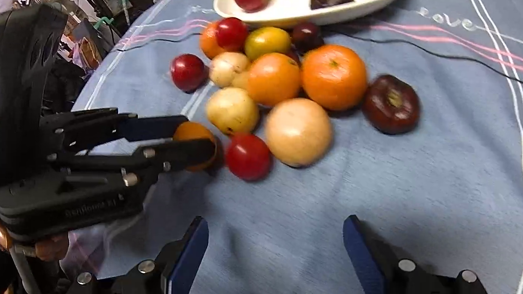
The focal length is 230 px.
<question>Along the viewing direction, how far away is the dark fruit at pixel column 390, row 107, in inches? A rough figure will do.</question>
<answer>About 5 inches.</answer>
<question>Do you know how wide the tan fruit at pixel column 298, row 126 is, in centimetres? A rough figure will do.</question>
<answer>About 4 centimetres.</answer>
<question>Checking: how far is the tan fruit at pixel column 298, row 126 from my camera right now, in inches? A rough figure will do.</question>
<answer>About 5 inches.</answer>
